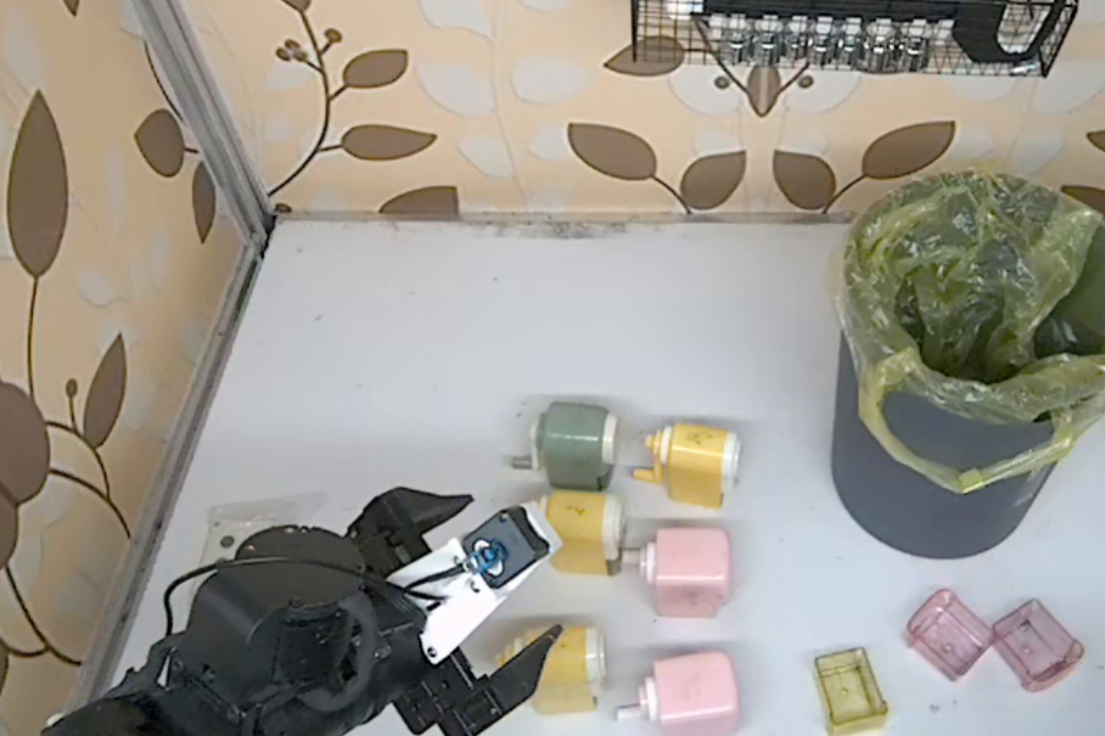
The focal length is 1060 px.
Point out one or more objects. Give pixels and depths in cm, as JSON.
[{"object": "yellow transparent shavings tray", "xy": [856, 705], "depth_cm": 87.5}, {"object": "pink transparent shavings tray", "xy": [942, 626], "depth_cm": 91.7}, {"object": "grey trash bin", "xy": [922, 512], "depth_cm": 98.0}, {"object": "green plastic bin liner", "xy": [985, 316], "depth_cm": 90.5}]
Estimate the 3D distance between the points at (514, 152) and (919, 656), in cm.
68.4
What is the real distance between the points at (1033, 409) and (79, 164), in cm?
82.3
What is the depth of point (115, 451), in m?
0.98
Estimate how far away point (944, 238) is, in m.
0.86
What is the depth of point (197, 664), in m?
0.46
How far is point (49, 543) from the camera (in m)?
0.89
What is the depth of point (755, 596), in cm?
94.4
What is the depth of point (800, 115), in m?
1.15
